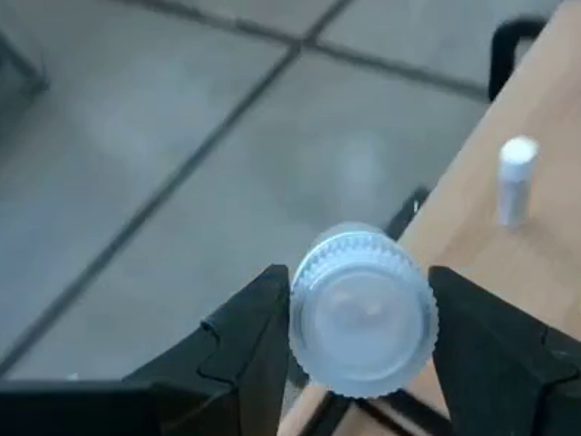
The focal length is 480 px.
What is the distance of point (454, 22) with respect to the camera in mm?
1925

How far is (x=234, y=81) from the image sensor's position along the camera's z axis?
2186 millimetres

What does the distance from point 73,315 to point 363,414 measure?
5.081 ft

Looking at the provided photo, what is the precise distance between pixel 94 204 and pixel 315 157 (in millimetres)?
955

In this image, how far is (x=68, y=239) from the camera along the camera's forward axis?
195.0 cm

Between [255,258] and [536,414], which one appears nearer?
[536,414]

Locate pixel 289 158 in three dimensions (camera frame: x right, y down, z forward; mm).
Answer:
(-2, -225, 1797)

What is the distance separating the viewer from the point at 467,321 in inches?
3.12

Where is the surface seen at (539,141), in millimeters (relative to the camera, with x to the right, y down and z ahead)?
(188, -58, 344)

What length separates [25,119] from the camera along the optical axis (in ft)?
8.402

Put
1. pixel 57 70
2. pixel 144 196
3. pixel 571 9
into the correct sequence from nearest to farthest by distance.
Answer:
pixel 571 9 < pixel 144 196 < pixel 57 70

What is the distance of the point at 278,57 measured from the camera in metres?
2.183

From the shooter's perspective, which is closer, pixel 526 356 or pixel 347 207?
pixel 526 356

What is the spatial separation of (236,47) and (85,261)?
1226 mm

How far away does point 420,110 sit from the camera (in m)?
1.712

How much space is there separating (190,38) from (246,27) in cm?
32.1

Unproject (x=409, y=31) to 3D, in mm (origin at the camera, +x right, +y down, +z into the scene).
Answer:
(511, -803, 1984)

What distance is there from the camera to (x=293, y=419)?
43.8cm

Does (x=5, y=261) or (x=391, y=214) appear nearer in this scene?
(x=391, y=214)

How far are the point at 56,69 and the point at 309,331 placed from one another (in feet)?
10.156

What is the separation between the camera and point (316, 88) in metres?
1.971

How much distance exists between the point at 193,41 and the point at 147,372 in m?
2.636

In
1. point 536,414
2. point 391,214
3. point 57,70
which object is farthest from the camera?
point 57,70
